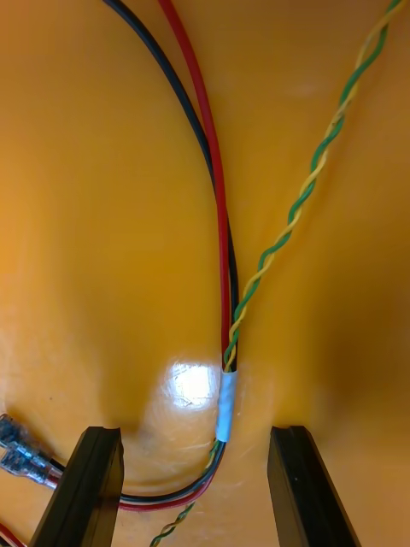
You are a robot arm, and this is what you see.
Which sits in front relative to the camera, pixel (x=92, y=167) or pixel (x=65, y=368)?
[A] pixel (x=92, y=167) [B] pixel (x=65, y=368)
A
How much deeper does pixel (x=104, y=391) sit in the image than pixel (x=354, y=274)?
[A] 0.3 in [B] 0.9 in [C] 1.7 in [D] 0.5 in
B
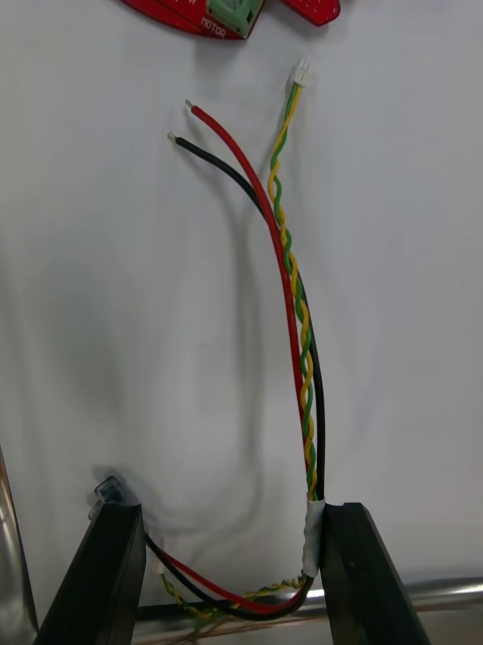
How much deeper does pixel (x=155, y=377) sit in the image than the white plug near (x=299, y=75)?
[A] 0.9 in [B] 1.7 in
A
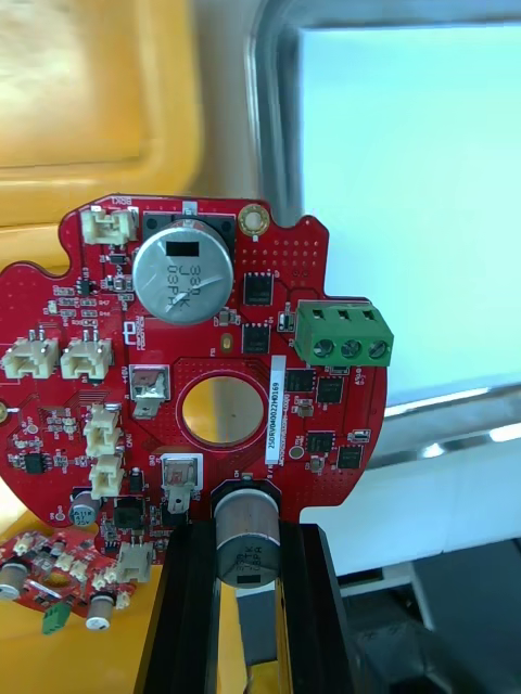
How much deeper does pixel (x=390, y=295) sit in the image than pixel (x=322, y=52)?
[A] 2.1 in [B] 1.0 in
A
